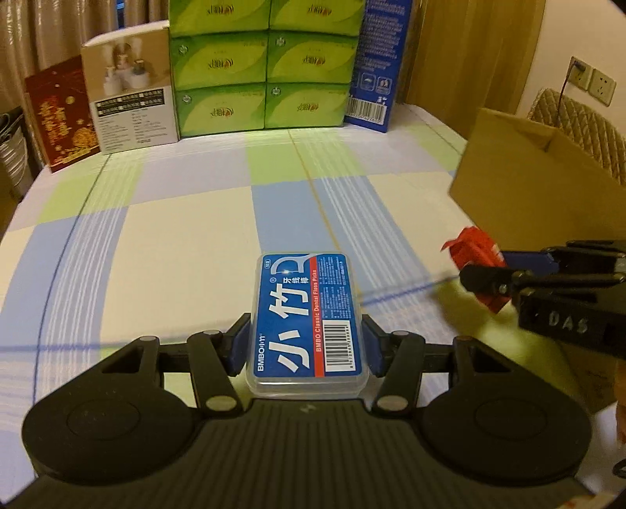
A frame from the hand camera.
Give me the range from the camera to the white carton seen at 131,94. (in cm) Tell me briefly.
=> In this image, the depth of the white carton seen at 131,94 is roughly 30.1cm.
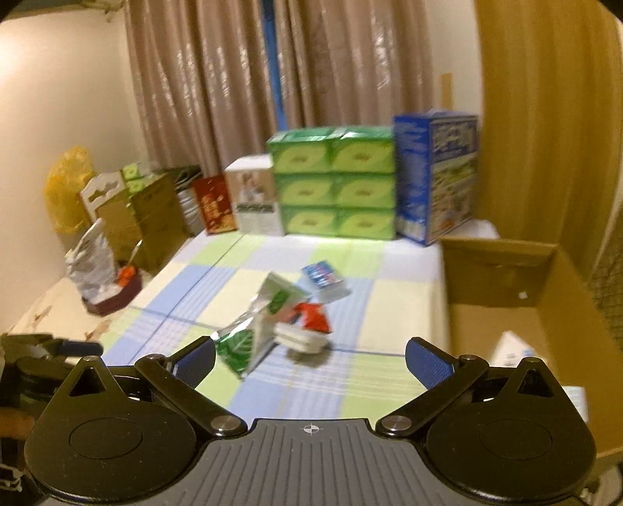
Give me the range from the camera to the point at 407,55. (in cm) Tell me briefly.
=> In this image, the depth of the point at 407,55 is roughly 108.2cm.
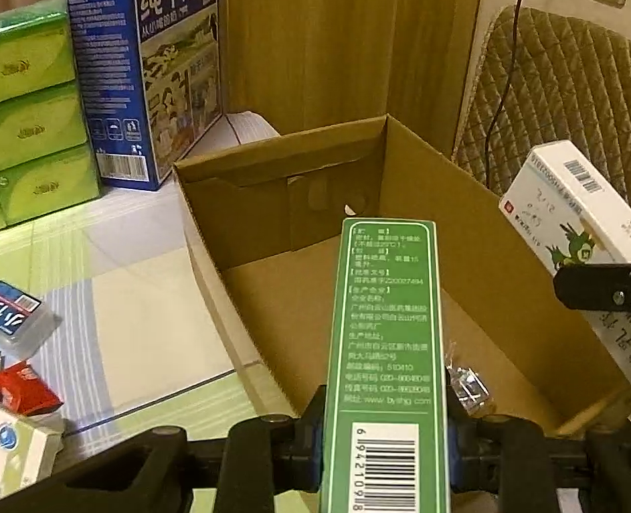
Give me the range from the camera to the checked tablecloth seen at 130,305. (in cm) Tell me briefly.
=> In this image, the depth of the checked tablecloth seen at 130,305 is roughly 44.7cm.
